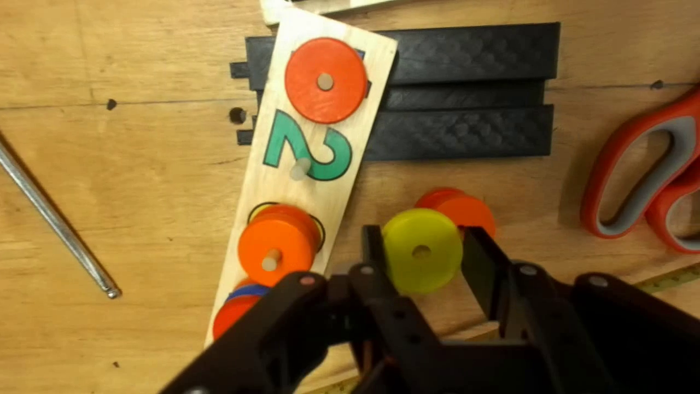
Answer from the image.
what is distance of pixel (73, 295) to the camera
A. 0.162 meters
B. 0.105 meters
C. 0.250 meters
C.

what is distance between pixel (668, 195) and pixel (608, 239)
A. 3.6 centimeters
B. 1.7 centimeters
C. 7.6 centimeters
A.

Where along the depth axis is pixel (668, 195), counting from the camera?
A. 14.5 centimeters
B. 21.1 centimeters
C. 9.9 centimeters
B.

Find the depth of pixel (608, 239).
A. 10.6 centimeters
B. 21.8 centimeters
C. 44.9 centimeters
B.

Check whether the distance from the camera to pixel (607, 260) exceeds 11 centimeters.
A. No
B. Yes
B.

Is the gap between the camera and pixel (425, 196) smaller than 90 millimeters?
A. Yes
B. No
B.

